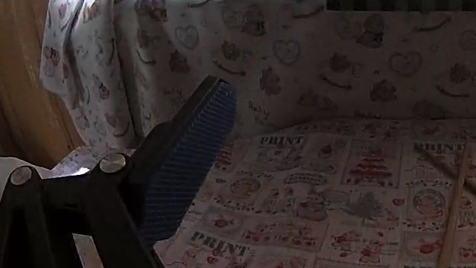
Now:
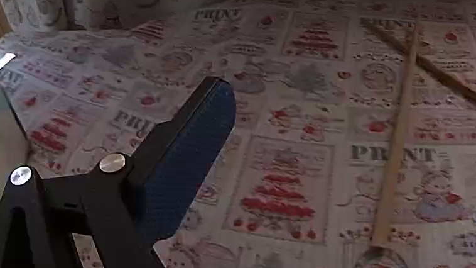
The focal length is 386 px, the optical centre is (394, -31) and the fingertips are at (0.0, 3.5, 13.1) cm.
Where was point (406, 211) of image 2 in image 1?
out of view
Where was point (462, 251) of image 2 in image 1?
out of view
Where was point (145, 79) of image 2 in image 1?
[217, 203]
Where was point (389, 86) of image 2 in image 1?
[438, 210]
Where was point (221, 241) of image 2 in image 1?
out of view
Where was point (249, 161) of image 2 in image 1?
out of view
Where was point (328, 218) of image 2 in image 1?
out of view
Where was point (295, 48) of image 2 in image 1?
[353, 176]
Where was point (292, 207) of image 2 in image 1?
out of view
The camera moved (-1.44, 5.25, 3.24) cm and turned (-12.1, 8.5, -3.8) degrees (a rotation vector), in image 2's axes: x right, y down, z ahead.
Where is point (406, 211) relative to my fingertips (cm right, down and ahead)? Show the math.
Same point in image 1: out of view, so can't triangulate
Estimated depth ≈ 18.3 cm
Right of the camera ≈ 0.6 cm
Down from the camera ≈ 13.3 cm
Offset = (right, down, depth) - fingertips = (0.6, 13.3, 18.3) - (0.0, 3.5, 13.1) = (0.6, 9.8, 5.2) cm
Between the fingers? no
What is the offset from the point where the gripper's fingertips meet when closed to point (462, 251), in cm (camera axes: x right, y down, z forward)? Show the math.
Same point in image 1: out of view, so can't triangulate
Estimated depth ≈ 16.0 cm
Right of the camera ≈ 3.5 cm
Down from the camera ≈ 14.7 cm
Offset = (right, down, depth) - fingertips = (3.5, 14.7, 16.0) - (0.0, 3.5, 13.1) = (3.5, 11.2, 2.9) cm
Between the fingers? no
